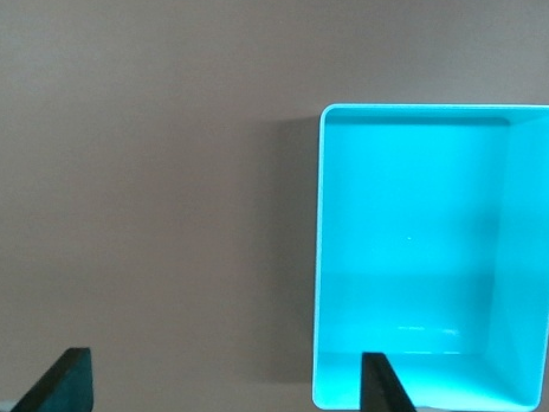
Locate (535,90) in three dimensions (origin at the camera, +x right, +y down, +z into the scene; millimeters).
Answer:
(300, -133, 528)

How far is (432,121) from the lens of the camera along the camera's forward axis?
20.98 inches

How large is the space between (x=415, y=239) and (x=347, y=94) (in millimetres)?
196

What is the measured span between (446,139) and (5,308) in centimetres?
58.8

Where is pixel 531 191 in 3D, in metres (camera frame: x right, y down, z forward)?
(0.281, -0.016, 0.506)

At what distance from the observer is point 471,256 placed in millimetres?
571

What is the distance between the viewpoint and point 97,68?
51.8cm

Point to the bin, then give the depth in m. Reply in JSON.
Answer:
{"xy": [537, 261], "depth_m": 0.501}

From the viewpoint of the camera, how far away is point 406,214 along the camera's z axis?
559mm

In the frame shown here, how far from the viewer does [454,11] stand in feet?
1.67

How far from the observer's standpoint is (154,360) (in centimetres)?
59.4

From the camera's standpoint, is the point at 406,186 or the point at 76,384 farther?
the point at 406,186

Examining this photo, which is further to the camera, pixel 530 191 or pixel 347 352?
pixel 347 352

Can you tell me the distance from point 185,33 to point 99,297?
1.116 ft

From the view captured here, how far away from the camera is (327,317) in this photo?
586mm

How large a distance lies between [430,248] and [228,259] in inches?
9.73

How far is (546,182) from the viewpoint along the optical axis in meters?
0.48

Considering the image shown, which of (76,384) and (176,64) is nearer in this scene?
(76,384)
